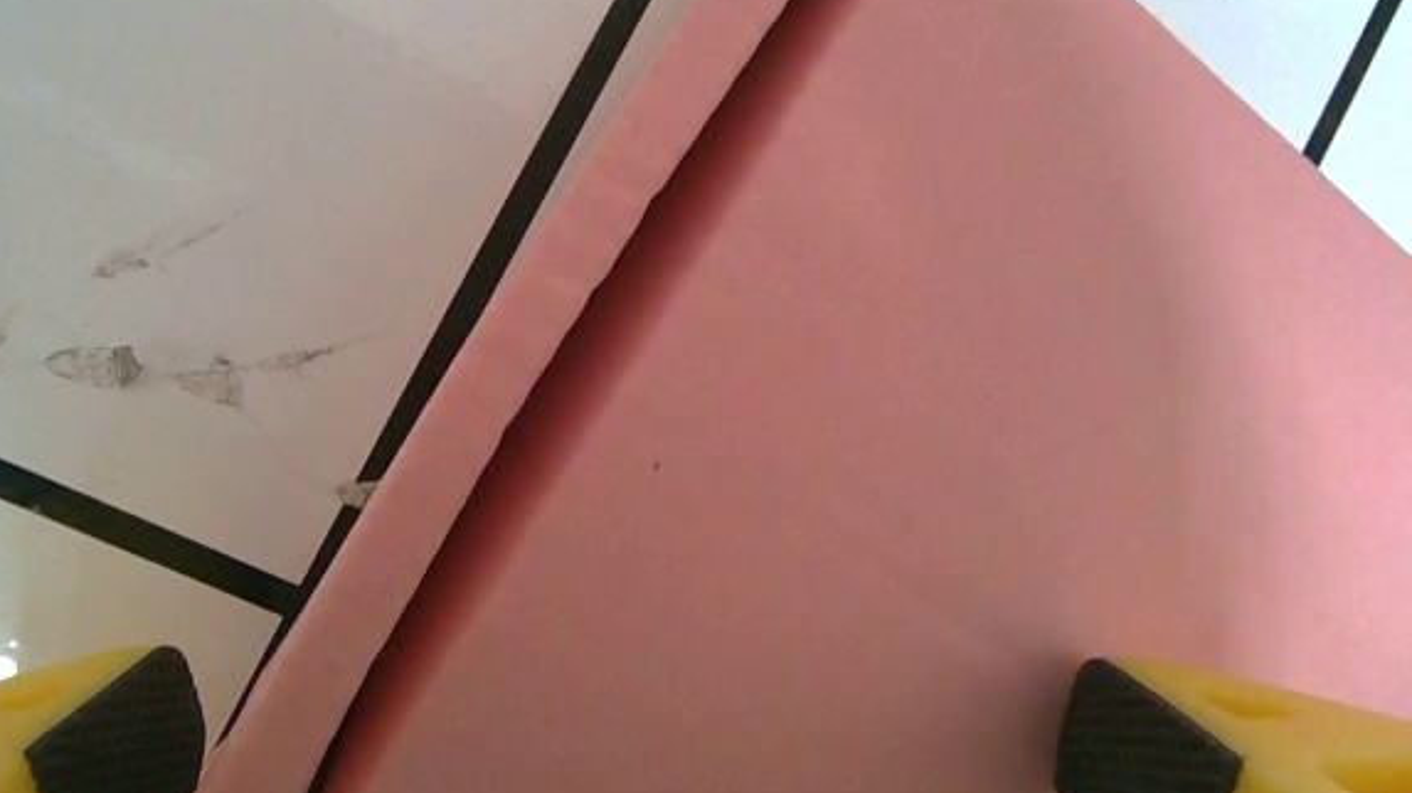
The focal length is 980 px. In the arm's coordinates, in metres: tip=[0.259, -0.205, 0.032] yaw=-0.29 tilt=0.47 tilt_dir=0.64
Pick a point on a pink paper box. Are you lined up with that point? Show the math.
Pink paper box: pixel (937, 360)
Where the gripper would land: (626, 687)
Gap right in the image: about 0.035 m
Gap up in the image: about 0.031 m
Image right, in the arm's axes = (cos(yaw), sin(yaw)) = (cos(-0.29), sin(-0.29)) = (0.958, -0.286)
Image up, in the arm's axes = (-sin(yaw), cos(yaw)) = (0.286, 0.958)
Move = gap right * image right + gap up * image up = 0.035 * (0.958, -0.286) + 0.031 * (0.286, 0.958) = (0.042, 0.020) m
Target = tip + move = (0.259, -0.205) + (0.042, 0.020) = (0.301, -0.185) m
Distance to move = sqrt(0.042^2 + 0.020^2) = 0.047 m
Lined up (within 0.02 m)? 0.047 >= 0.02, so no
